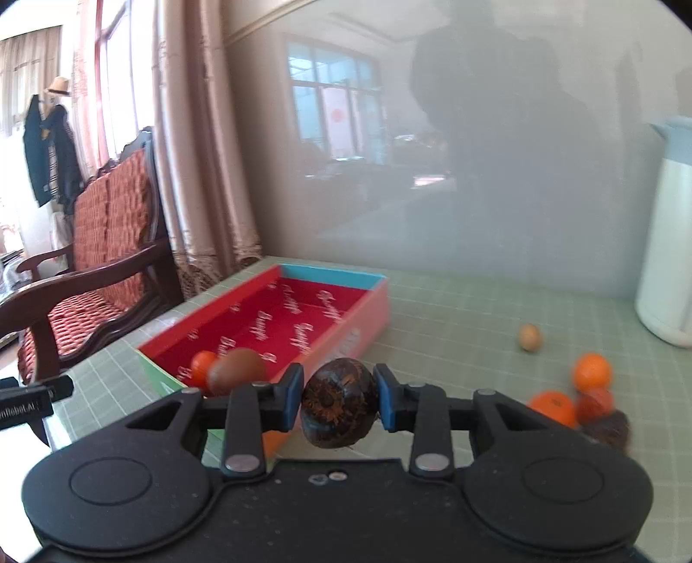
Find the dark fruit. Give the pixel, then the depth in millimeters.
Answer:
[338, 401], 111 millimeters

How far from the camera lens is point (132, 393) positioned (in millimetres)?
300

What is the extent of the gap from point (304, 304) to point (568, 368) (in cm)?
34.2

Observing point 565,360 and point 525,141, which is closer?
point 565,360

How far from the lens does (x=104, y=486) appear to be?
0.04 meters

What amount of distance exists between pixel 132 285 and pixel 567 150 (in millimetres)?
1056

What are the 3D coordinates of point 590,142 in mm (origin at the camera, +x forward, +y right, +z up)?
(298, 339, 206)

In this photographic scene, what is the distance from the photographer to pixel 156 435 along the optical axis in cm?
6.0

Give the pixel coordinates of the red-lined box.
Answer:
[277, 312]

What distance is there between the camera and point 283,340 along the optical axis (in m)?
0.37

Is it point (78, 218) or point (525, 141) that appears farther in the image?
point (78, 218)

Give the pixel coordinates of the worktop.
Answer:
[467, 321]

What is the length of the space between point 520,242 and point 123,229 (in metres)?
1.04

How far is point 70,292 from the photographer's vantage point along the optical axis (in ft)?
1.69

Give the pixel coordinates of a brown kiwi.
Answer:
(237,371)

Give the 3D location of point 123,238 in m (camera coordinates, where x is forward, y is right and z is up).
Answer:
(0.829, -0.668, 0.176)

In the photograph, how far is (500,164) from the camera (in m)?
0.40

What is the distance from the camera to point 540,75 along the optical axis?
0.30m

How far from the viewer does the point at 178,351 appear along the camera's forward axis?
31.8 centimetres

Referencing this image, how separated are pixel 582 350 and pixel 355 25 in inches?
22.98

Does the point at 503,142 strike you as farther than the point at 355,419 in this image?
Yes
